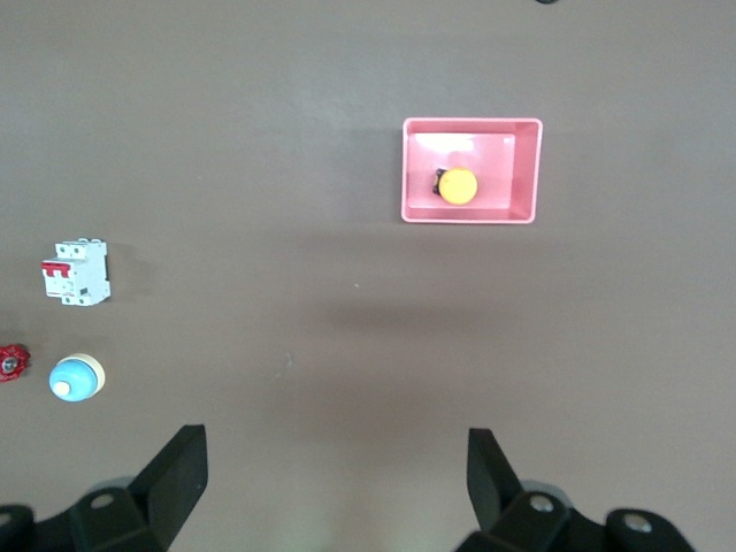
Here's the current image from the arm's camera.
Q1. Is the pink box at 523,173 found on the right side of the jaws from the camera's view?
A1. yes

Q2. I'm the arm. In my wrist camera, how far is the pink box at 523,173 above or below where I'm pointing? Report lengths in metres.
A2. up: 0.138 metres

Q3. Tell me the distance from the viewpoint to the pink box at 523,173. Report lengths in metres.
A3. 0.506 metres

